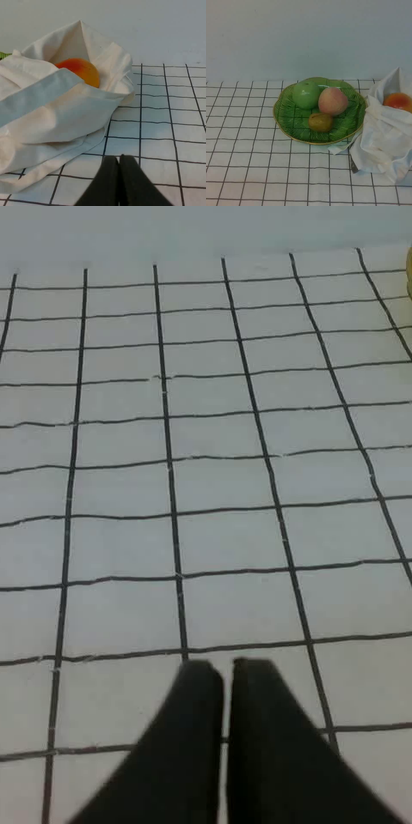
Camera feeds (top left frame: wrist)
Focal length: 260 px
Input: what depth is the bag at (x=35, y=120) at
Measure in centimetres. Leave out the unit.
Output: 30.1
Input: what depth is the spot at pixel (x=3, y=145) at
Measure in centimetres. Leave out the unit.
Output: 36.8
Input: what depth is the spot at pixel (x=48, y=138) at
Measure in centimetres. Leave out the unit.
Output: 31.6
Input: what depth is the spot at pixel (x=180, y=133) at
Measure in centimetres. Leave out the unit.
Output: 37.3
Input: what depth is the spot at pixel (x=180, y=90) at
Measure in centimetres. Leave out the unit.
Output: 46.9
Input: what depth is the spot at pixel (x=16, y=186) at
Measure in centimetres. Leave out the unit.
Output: 30.7
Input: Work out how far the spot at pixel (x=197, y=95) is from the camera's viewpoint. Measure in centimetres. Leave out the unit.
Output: 45.1
